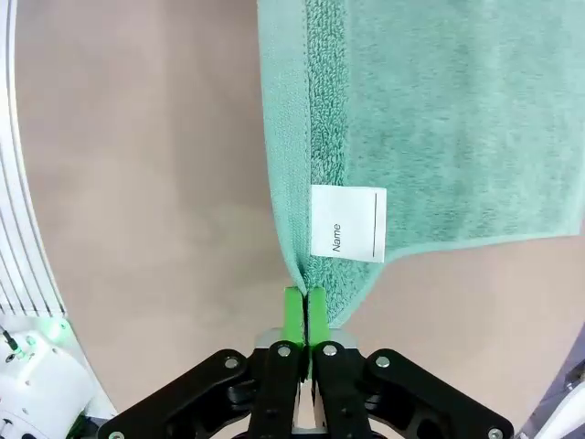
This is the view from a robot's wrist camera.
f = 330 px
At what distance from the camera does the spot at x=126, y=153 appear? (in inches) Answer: 7.5 in
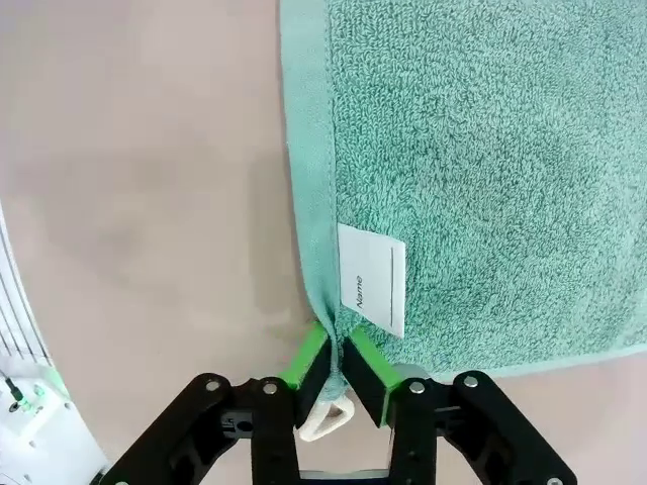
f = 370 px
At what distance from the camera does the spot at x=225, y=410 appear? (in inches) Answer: 3.7 in
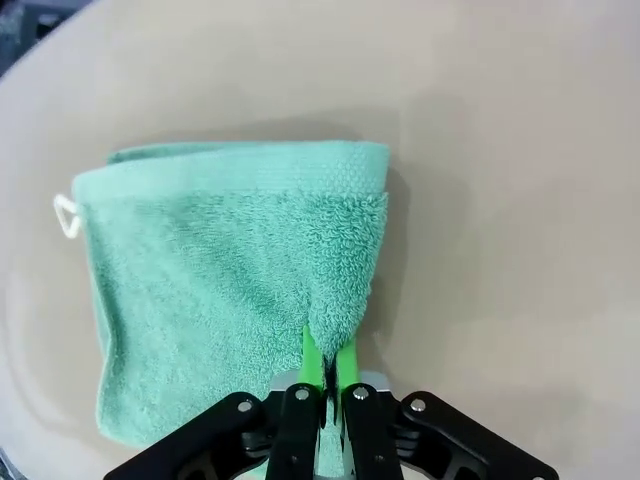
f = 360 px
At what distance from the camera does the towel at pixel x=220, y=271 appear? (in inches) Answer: 6.0 in
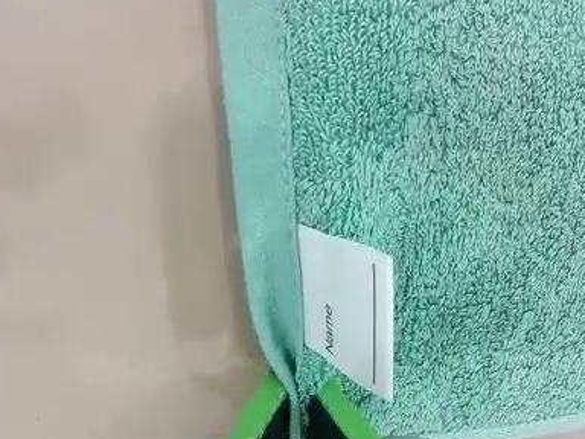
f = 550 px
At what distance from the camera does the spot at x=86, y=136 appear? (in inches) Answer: 5.1 in
